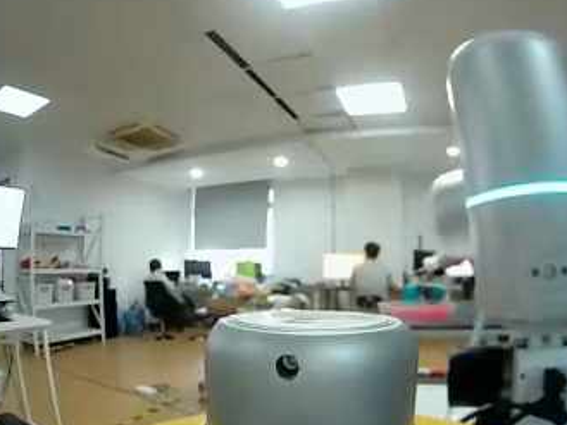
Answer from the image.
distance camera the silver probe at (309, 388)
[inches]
around 2.7 inches

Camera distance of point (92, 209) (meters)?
around 4.731 meters

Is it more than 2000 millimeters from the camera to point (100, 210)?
yes

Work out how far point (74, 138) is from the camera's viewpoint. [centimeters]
around 395.4 centimeters

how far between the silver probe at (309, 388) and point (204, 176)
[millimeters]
around 5622 millimeters

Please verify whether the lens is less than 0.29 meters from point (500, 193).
yes

